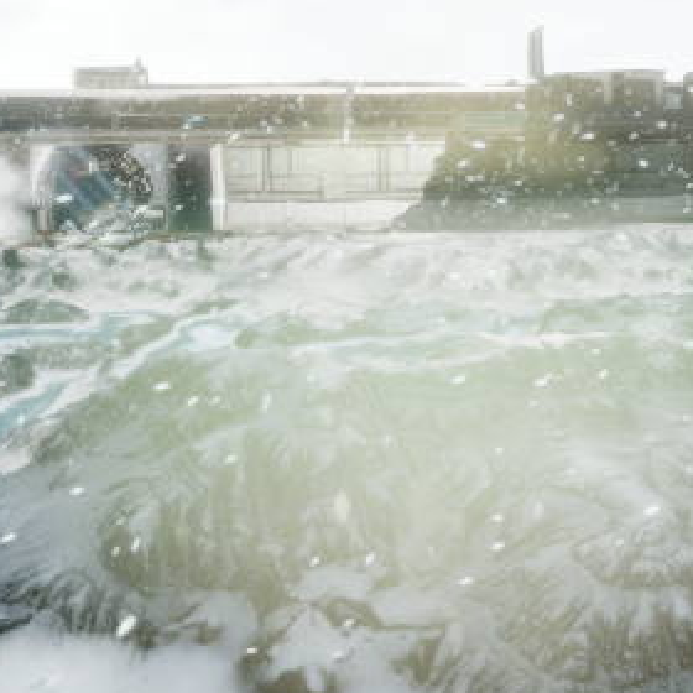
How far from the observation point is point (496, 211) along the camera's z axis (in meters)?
24.2

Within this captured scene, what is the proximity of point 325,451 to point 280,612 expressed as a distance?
5.61 feet

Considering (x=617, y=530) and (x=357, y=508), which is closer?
(x=617, y=530)

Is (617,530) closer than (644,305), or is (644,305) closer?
(617,530)

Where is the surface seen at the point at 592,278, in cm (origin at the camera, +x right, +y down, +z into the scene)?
(637, -177, 1980)

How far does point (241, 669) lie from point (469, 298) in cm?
1273

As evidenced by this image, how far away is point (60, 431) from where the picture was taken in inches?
428

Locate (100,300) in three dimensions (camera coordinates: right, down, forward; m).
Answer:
(-5.92, -1.31, 20.52)

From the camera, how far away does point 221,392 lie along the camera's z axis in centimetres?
990

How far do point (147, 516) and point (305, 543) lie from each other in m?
1.62

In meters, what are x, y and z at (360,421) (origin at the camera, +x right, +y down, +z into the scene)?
(0.21, 0.78, 9.35)

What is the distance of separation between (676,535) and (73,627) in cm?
537

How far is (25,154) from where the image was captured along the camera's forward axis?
2445 cm

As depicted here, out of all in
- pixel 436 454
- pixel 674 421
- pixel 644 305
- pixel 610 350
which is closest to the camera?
pixel 436 454

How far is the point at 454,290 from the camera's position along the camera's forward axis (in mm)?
19058

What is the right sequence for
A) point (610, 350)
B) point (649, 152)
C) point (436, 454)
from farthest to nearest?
point (649, 152)
point (610, 350)
point (436, 454)

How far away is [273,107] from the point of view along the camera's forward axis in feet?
85.3

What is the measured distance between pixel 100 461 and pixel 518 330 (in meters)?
10.3

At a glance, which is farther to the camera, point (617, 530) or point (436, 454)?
point (436, 454)

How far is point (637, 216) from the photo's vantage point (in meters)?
24.0

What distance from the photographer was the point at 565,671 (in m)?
6.41

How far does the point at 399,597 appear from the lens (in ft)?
24.8

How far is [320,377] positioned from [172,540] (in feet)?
8.45
